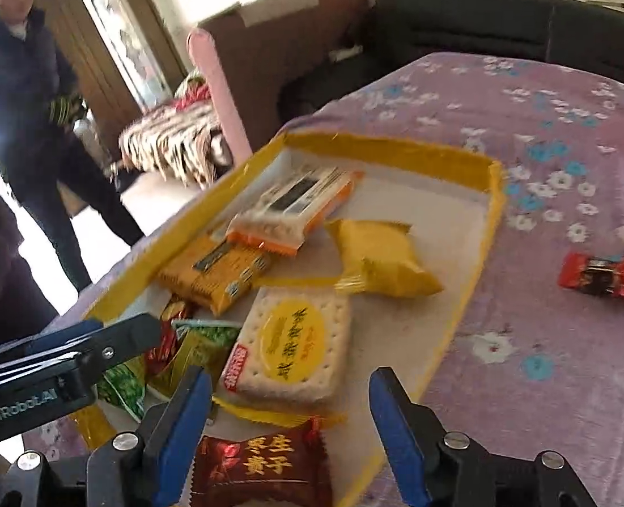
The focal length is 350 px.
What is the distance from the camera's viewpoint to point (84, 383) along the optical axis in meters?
0.097

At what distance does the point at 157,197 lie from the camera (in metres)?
2.122

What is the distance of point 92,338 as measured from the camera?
125mm

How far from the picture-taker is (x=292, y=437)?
149 mm

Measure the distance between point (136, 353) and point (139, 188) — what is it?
256.5 centimetres

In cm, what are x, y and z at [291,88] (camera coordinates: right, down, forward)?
(-7.6, -68.1, 132.3)

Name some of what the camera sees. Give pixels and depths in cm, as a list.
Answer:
- orange pack (214, 270): 24.4 cm
- white-and-orange pack (295, 208): 26.0 cm
- round-label cracker pack (292, 341): 19.5 cm
- brown snack packet (262, 471): 13.4 cm
- yellow pouch (384, 259): 19.8 cm
- purple flowered cloth (562, 404): 14.4 cm

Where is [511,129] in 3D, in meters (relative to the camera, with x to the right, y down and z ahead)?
(0.233, -0.147, 0.342)

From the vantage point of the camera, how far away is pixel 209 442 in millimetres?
162

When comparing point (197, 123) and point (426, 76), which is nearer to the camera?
point (426, 76)

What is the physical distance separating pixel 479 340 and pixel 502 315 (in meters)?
0.025

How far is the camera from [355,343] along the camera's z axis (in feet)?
0.670

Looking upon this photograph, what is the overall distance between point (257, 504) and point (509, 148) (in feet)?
1.154

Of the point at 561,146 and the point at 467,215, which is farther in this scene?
the point at 561,146

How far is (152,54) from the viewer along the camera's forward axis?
250.5 centimetres

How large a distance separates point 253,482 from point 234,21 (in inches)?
53.38

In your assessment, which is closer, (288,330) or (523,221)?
(288,330)

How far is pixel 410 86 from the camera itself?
47.3 centimetres
